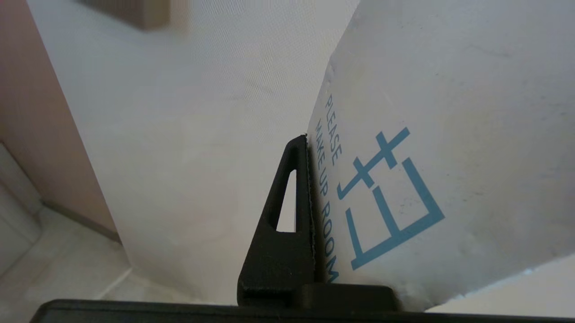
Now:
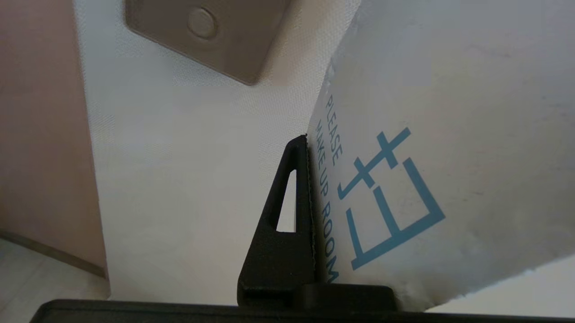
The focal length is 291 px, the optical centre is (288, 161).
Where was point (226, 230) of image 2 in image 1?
[190, 191]
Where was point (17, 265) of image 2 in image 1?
[58, 231]
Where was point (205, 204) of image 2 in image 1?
[165, 163]
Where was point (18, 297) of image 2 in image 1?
[58, 257]
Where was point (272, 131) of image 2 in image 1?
[187, 85]
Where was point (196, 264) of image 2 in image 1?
[181, 227]
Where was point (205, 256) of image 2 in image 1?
[184, 219]
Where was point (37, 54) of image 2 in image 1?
[34, 35]
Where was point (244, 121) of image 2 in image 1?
[164, 77]
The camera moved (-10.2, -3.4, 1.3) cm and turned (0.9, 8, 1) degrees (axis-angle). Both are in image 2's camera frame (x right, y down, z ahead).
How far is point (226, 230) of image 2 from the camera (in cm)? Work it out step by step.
Match in image 1: (190, 191)
Lens distortion: small
With the camera's turn undone = (190, 191) rotated by (-0.9, -8, -1) degrees = (143, 200)
Shift in x = 143 − 226 = -83 px
Pixels from centre = 143 − 288 = -145 px
Depth = (focal length × move right − pixels from centre × move ahead) ÷ shift = (291 × (-10.2) − (-145) × 1.3) ÷ (-83) = (-2968.2 − (-188.5)) ÷ (-83) = -2779.7 ÷ (-83) = 33.5 cm
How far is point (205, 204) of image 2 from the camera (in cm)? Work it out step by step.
Match in image 1: (165, 163)
Lens distortion: small
With the camera's turn undone = (165, 163) rotated by (-0.9, -8, -1) degrees = (114, 171)
Shift in x = 114 − 205 = -91 px
Pixels from centre = 114 − 288 = -174 px
Depth = (focal length × move right − pixels from centre × move ahead) ÷ shift = (291 × (-10.2) − (-174) × 1.3) ÷ (-91) = (-2968.2 − (-226.2)) ÷ (-91) = -2742 ÷ (-91) = 30.1 cm
